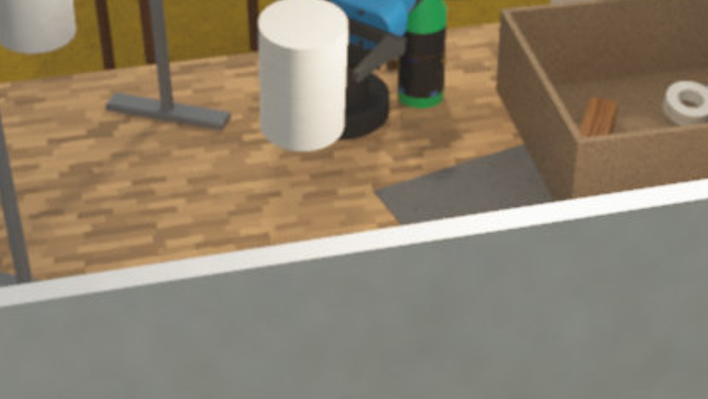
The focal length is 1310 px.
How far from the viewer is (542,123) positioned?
152.0cm

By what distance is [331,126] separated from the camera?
109.9cm

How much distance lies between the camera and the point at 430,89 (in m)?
1.661

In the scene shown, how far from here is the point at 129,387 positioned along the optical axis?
3.227 ft

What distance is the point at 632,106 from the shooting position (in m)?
1.667

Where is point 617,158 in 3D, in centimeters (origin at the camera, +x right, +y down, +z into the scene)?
(28.7, -4.4, 142.3)

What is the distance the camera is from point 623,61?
67.28 inches

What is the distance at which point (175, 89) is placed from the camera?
171.9 cm

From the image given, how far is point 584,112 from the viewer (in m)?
1.656

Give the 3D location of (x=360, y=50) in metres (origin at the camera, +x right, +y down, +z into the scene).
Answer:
(0.008, -0.178, 1.553)

